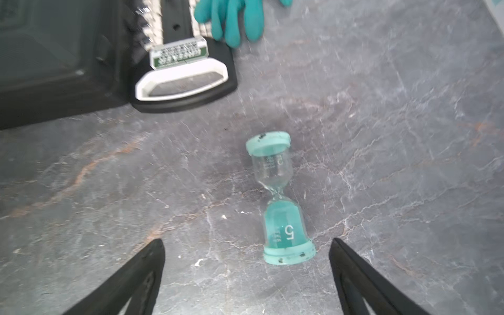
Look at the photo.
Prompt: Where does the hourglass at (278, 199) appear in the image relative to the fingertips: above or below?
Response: above

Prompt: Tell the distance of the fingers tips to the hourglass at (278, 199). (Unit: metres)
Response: approx. 0.069 meters

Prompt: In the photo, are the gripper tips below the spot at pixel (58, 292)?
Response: no

